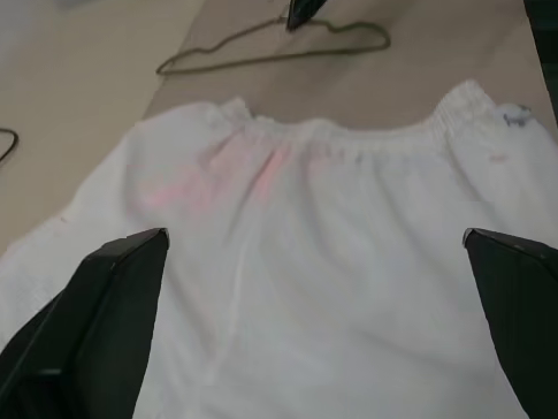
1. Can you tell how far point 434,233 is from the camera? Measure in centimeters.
It's roughly 26.5 centimeters from the lens.
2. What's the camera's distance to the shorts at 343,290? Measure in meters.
It's about 0.263 meters away.
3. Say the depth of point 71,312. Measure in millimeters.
Around 67 millimeters.
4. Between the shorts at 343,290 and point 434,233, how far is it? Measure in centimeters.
They're about 6.3 centimeters apart.
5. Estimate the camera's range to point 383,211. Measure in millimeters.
I'd say 290 millimeters.
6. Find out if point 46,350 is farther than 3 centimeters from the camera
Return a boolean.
true
